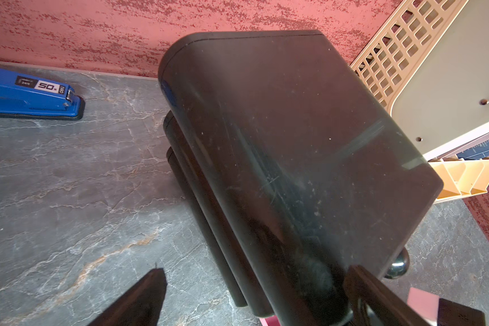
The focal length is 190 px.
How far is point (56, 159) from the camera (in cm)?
23.7
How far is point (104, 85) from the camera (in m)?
0.299
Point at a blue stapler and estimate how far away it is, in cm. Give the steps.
Location: (30, 94)
Edge pixels: (34, 117), (36, 76)
Size in the image = sqrt((36 - 34)^2 + (117 - 76)^2) = 41 px
Physical size: about 4.9 cm
Distance = focal length * physical size / size in the image = 190 * 4.9 / 41 = 22.7 cm
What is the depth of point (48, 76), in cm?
27.2
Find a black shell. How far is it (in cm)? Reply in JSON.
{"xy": [281, 140], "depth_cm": 12.7}
